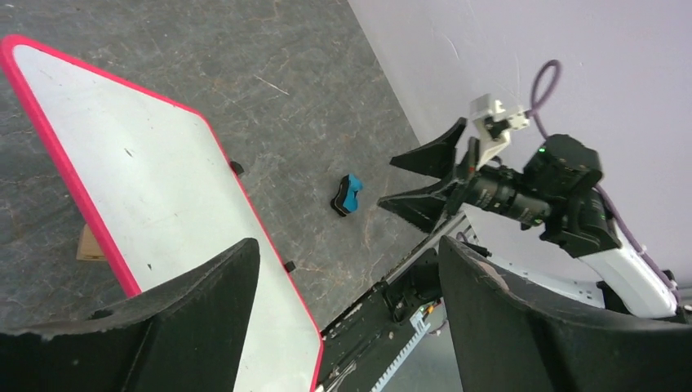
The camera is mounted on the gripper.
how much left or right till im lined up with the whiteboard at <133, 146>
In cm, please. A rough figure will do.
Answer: 17cm left.
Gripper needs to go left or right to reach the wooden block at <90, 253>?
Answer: Left.
